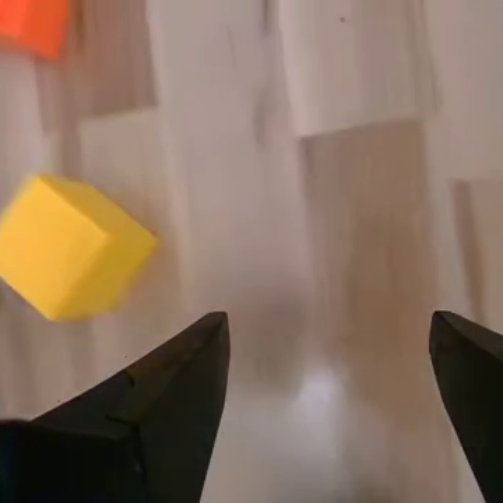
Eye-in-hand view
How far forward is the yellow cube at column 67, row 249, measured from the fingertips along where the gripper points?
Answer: 0.019 m.
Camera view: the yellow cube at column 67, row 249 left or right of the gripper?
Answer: Left.
